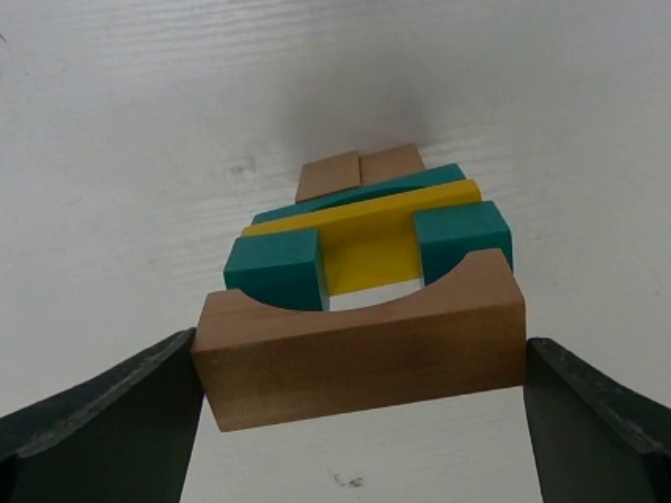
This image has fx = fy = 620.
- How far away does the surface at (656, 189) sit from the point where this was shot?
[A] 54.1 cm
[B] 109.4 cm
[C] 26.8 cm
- [C]
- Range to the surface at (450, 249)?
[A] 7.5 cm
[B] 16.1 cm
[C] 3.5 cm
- [B]
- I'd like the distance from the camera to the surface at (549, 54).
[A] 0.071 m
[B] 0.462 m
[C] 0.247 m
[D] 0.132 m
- [C]
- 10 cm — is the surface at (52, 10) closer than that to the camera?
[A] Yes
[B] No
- [B]
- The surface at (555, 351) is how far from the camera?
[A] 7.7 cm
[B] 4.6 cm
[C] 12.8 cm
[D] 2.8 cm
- [C]
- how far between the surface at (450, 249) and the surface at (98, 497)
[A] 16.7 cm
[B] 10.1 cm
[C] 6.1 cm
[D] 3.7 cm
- [B]
